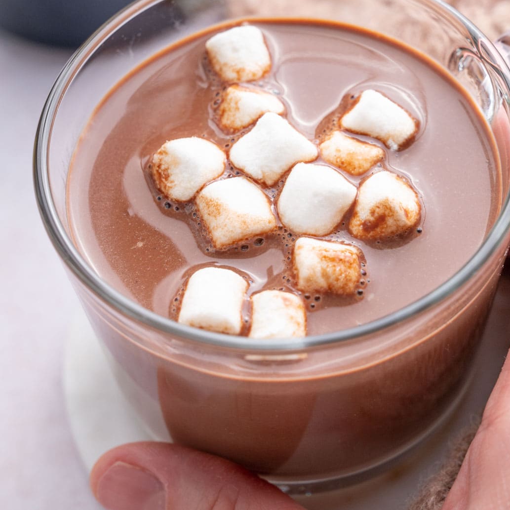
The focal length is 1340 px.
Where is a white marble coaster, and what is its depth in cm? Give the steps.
Location: (334, 506)
Edges: (74, 439), (480, 410)
Span in the image = √((480 - 74)² + (439 - 410)²) = 407 px
True span ≈ 9.0 cm
Distance = focal length · true span / span in the image = 1340 · 9.0 / 407 = 29.6 cm
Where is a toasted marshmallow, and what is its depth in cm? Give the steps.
Location: (271, 149)
Edges: (231, 160), (309, 140)
Span in the image = √((309 - 231)² + (160 - 140)²) = 81 px
True span ≈ 1.6 cm
Distance = focal length · true span / span in the image = 1340 · 1.6 / 81 = 26.5 cm
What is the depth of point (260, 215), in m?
0.256
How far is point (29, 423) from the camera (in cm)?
31.8
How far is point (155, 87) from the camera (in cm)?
28.9
